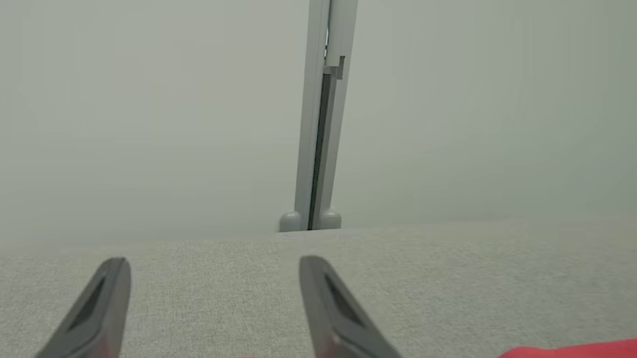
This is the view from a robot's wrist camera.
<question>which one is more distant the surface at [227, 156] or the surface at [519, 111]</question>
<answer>The surface at [519, 111].</answer>
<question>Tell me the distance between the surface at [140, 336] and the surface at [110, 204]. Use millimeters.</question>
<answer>494mm.</answer>
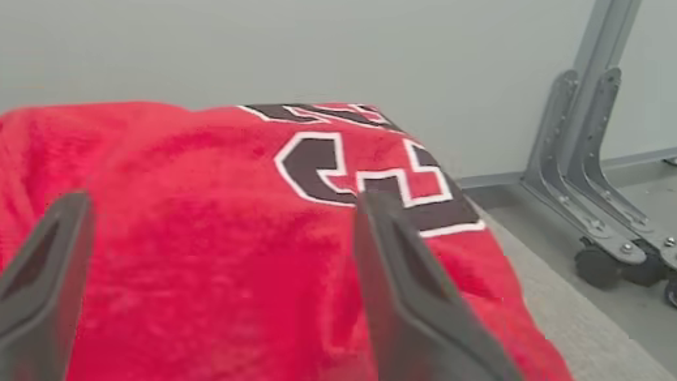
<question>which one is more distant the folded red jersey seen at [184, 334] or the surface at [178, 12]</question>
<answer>The surface at [178, 12].</answer>
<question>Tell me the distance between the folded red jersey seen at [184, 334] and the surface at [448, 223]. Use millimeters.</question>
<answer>108mm.</answer>
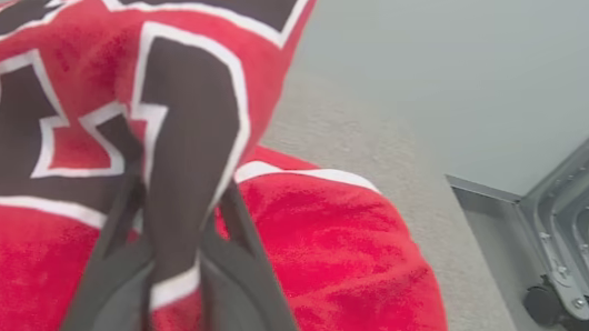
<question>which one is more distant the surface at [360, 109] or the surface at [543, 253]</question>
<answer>The surface at [543, 253].</answer>
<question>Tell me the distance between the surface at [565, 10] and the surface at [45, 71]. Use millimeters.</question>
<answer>768mm.</answer>
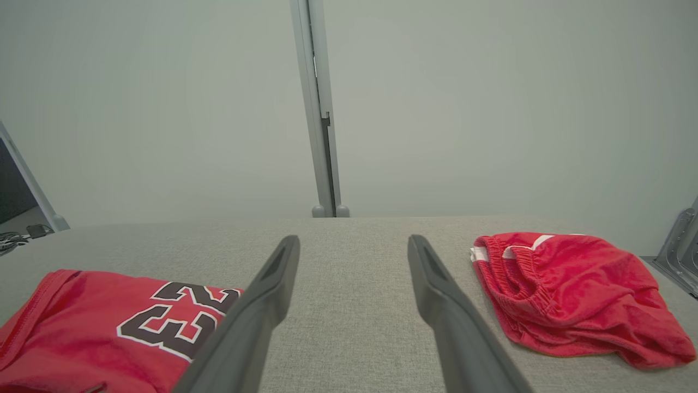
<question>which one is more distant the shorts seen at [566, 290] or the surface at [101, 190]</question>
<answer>The surface at [101, 190].</answer>
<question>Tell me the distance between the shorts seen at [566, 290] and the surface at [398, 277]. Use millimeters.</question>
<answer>159mm.</answer>
